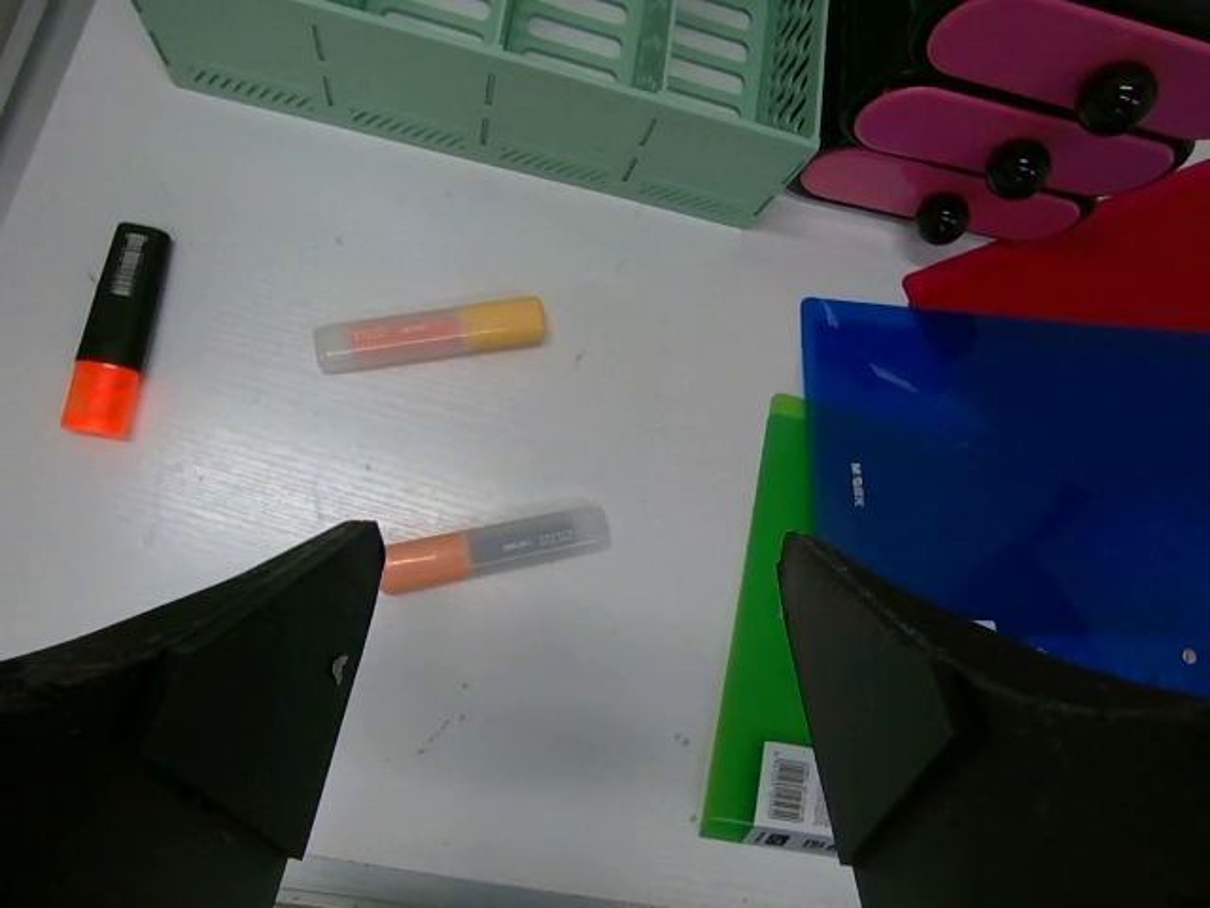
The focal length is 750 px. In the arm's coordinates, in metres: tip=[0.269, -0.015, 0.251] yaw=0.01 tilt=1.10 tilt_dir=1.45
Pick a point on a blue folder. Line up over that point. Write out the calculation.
Blue folder: at (1010, 464)
Where the gripper would land: (480, 582)
Error right in the picture ~ 0.323 m
Error up in the picture ~ 0.077 m
Picture right, in the arm's axes = (cos(yaw), sin(yaw)) = (cos(0.01), sin(0.01)) = (1.000, 0.010)
Picture up, in the arm's axes = (-sin(yaw), cos(yaw)) = (-0.010, 1.000)
Move = error right * picture right + error up * picture up = 0.323 * (1.000, 0.010) + 0.077 * (-0.010, 1.000) = (0.322, 0.080) m
Goal = tip + move = (0.269, -0.015) + (0.322, 0.080) = (0.591, 0.065) m
Distance to move = sqrt(0.322**2 + 0.080**2) = 0.332 m
Already lined up (within 0.02 m)? 0.332 >= 0.02, so no
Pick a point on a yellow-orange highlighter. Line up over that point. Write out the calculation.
Yellow-orange highlighter: at (505, 322)
Where the gripper would land: (480, 582)
Error right in the picture ~ 0.006 m
Error up in the picture ~ 0.134 m
Picture right, in the arm's axes = (cos(yaw), sin(yaw)) = (cos(0.01), sin(0.01)) = (1.000, 0.010)
Picture up, in the arm's axes = (-sin(yaw), cos(yaw)) = (-0.010, 1.000)
Move = error right * picture right + error up * picture up = 0.006 * (1.000, 0.010) + 0.134 * (-0.010, 1.000) = (0.005, 0.134) m
Goal = tip + move = (0.269, -0.015) + (0.005, 0.134) = (0.274, 0.119) m
Distance to move = sqrt(0.005**2 + 0.134**2) = 0.134 m
Already lined up (within 0.02 m)? 0.134 >= 0.02, so no
